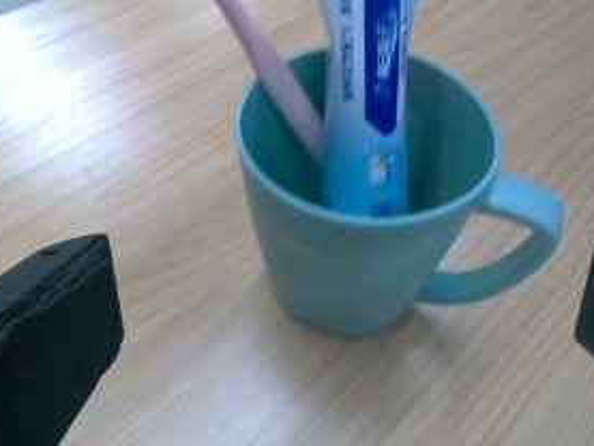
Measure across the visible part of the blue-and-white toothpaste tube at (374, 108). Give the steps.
True size: about 2.5 cm
Opposite edges: (327, 108), (404, 108)
Size in the image = 404 - 327 = 77 px
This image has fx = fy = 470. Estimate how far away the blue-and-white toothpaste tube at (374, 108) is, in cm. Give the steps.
Distance = focal length * true size / size in the image = 470 * 2.5 / 77 = 15.3 cm
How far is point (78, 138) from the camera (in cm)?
28.5
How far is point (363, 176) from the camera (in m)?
0.16
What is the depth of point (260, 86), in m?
0.17
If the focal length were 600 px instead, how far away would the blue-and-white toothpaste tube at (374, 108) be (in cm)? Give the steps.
Distance = focal length * true size / size in the image = 600 * 2.5 / 77 = 19.5 cm
